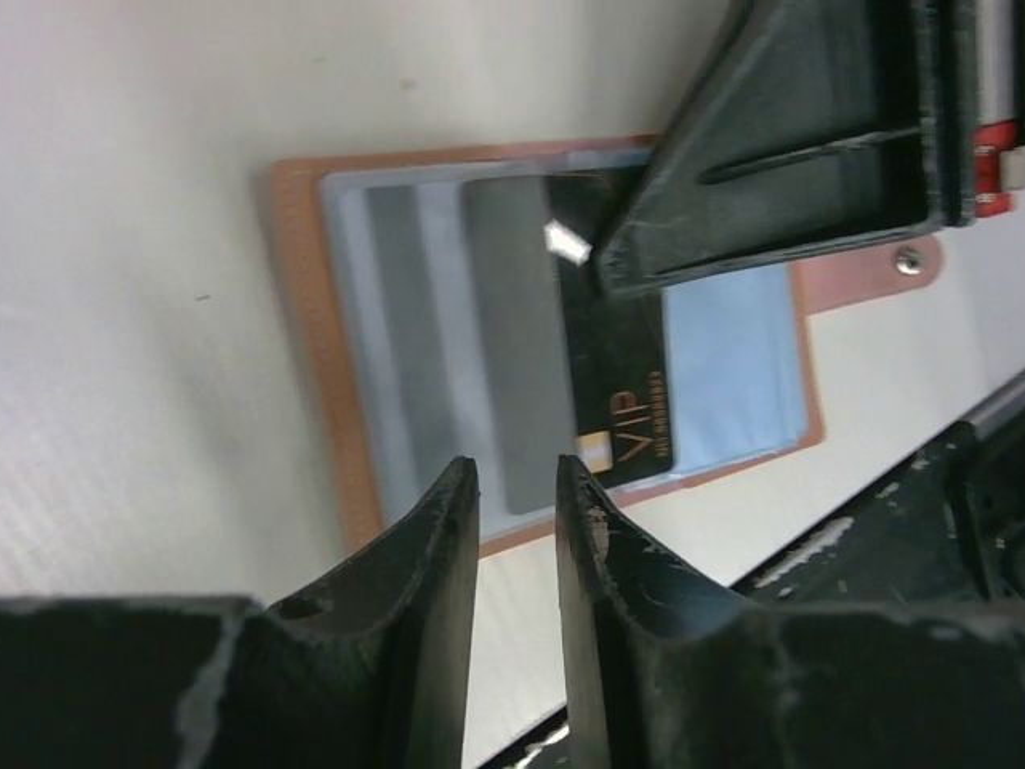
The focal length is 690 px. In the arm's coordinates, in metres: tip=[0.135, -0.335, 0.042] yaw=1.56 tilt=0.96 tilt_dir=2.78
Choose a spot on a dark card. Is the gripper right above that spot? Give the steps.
Dark card: at (615, 361)
Spot straight below the gripper: (458, 457)
Offset right in the picture ≈ 0.041 m
Offset up in the picture ≈ 0.024 m
Picture right, in the arm's axes = (cos(yaw), sin(yaw)) = (cos(1.56), sin(1.56)) = (0.011, 1.000)
Picture up, in the arm's axes = (-sin(yaw), cos(yaw)) = (-1.000, 0.011)
Move = offset right × picture right + offset up × picture up = 0.041 × (0.011, 1.000) + 0.024 × (-1.000, 0.011) = (-0.024, 0.041) m
Target = tip + move = (0.135, -0.335) + (-0.024, 0.041) = (0.111, -0.294) m
Length of the move = √((-0.024)² + 0.041²) = 0.048 m
Lined up (within 0.02 m)? 0.048 ≥ 0.02, so no
